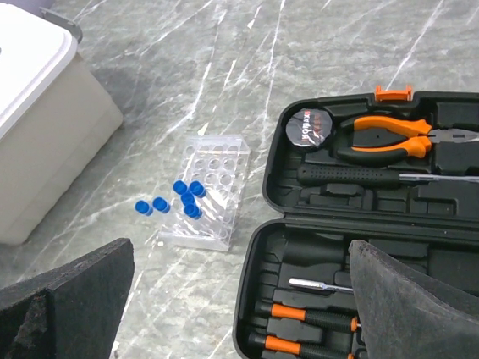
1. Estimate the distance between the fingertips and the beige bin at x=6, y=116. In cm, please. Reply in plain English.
The gap is 38.7 cm.
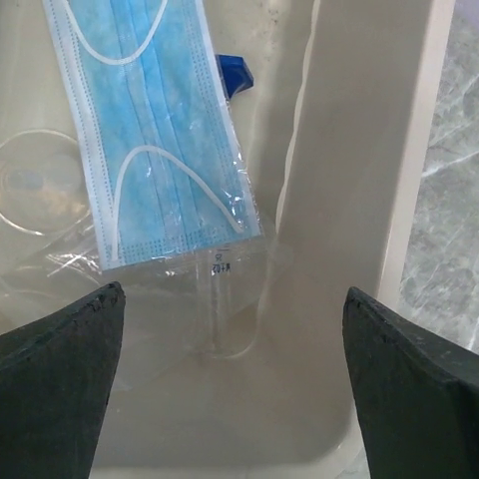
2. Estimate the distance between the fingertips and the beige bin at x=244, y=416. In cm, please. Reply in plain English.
The gap is 8.9 cm.
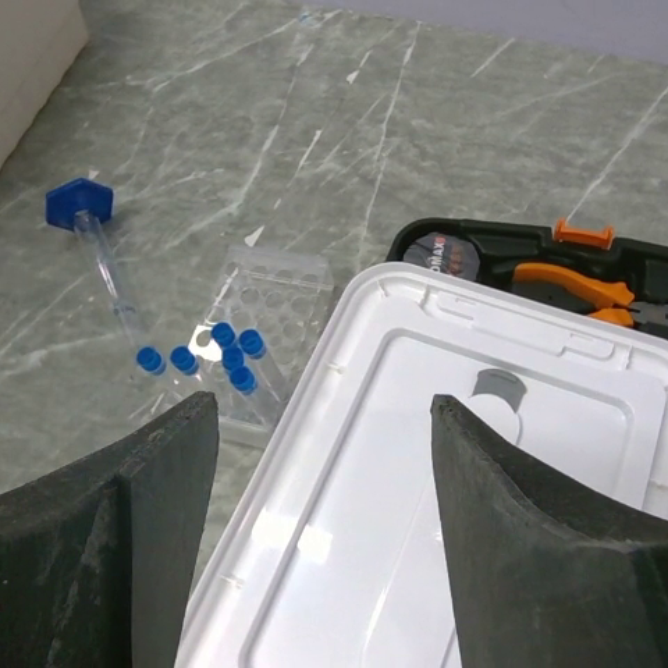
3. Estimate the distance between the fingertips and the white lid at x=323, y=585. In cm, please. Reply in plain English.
The gap is 20.9 cm.
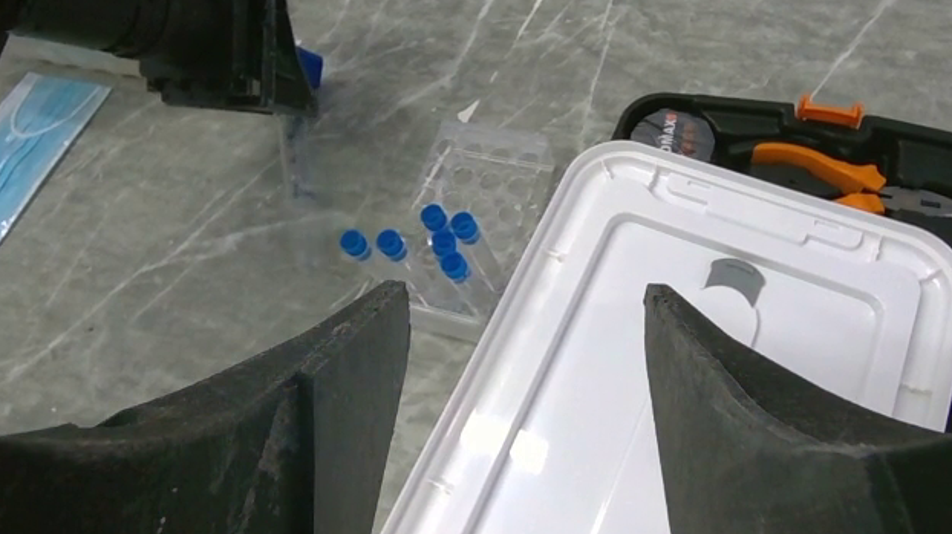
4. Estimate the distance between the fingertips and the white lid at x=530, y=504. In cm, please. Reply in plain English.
The gap is 21.2 cm.
